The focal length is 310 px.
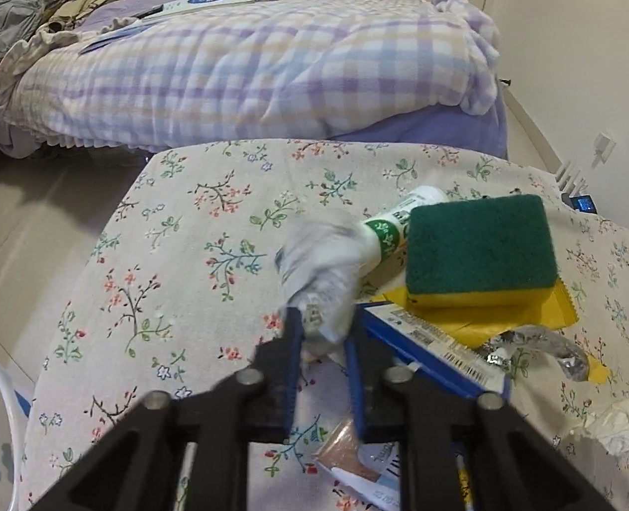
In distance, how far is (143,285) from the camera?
19.5cm

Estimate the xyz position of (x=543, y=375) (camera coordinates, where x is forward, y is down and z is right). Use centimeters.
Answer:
(16.1, 8.8, 16.3)

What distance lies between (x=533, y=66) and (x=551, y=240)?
5.997 feet

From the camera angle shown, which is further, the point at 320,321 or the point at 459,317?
the point at 459,317

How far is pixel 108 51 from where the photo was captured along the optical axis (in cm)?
35.8

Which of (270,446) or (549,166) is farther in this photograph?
(549,166)

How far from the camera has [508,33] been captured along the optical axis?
140.7 cm

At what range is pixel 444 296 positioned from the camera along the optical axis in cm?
15.1

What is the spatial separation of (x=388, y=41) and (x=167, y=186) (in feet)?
0.888

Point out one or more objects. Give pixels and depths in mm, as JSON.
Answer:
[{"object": "crumpled foil scrap", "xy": [534, 347], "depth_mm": 134}, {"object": "blue box", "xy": [435, 352], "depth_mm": 119}, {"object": "bed", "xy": [246, 73], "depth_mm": 325}, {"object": "floral-cloth table", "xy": [186, 247], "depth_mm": 216}, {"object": "white tube", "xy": [400, 222], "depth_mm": 192}, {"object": "yellow bag", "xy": [484, 322], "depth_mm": 149}]

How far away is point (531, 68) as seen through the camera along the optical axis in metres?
1.163

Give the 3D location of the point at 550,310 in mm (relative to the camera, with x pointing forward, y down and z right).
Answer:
(142, 35, 141)

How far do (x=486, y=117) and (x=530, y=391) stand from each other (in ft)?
1.023

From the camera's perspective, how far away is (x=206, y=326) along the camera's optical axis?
0.180 meters

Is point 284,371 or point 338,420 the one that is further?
point 338,420

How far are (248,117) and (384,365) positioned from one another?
337 millimetres

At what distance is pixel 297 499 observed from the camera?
0.121 meters

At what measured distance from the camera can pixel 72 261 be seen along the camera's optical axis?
562 millimetres
